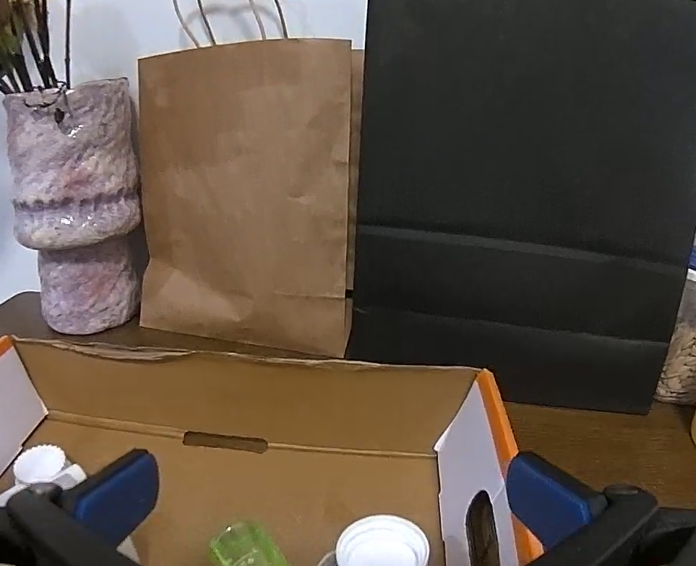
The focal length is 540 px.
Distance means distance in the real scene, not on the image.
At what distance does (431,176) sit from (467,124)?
45 mm

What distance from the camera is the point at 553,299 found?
1.230 feet

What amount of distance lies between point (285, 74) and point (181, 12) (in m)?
0.152

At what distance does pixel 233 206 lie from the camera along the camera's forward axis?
44.9cm

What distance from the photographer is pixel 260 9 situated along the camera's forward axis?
0.450m

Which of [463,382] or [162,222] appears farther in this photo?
[162,222]

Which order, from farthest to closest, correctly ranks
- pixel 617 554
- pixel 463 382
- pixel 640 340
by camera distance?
pixel 640 340 > pixel 463 382 > pixel 617 554

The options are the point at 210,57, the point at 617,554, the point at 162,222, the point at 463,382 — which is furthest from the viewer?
the point at 162,222

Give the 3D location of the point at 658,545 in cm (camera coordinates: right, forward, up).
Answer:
(5.5, 7.4, -4.4)

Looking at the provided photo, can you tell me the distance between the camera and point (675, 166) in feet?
1.055

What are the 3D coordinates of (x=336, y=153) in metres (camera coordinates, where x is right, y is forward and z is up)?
(-0.009, 0.429, 0.105)

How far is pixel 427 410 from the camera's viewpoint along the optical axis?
0.326m

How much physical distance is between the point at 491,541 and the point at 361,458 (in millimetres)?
132

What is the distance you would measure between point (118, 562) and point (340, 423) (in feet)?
0.914

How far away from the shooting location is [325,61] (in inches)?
16.15

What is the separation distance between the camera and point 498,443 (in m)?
0.252

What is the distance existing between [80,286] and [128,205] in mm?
90

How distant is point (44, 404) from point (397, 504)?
0.265 metres

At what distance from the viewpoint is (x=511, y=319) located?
388 mm

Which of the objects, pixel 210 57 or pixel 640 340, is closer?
pixel 640 340

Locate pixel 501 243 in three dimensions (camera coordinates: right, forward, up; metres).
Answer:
(0.109, 0.372, 0.029)

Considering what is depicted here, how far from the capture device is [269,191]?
0.437 meters

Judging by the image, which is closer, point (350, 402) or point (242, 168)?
point (350, 402)
